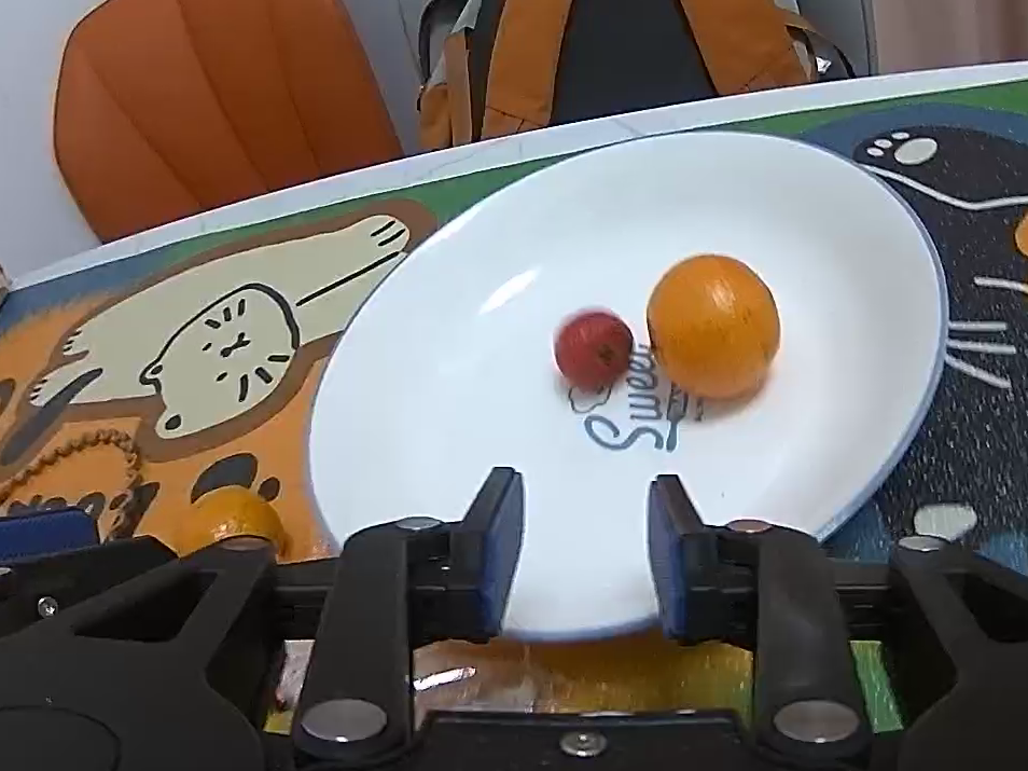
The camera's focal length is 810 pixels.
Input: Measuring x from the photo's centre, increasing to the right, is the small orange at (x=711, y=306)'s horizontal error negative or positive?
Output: positive
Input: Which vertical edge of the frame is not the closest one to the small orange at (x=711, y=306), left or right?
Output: left
